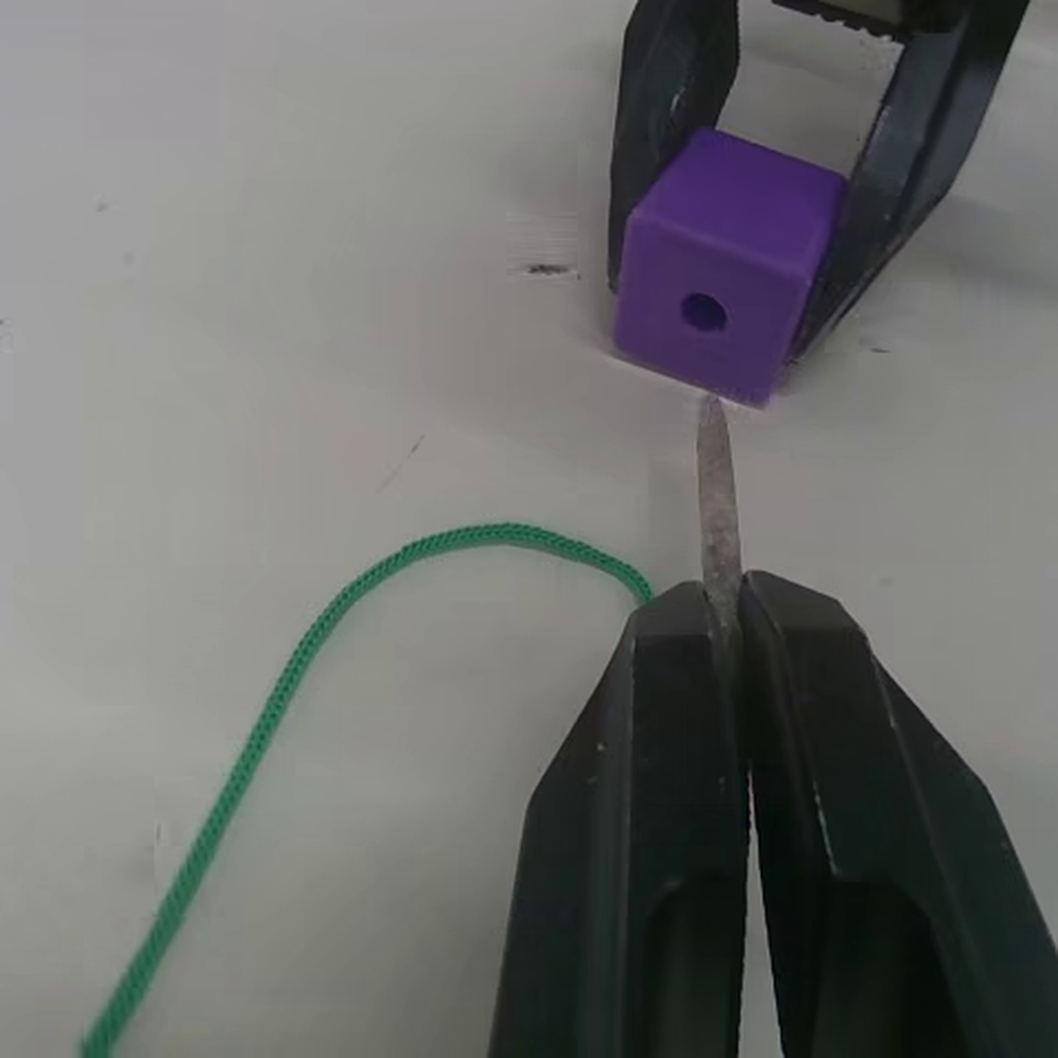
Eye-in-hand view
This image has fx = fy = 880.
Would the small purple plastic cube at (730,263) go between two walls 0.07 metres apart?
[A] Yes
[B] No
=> [A]
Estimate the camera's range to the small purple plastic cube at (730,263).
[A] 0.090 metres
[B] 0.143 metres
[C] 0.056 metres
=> [B]
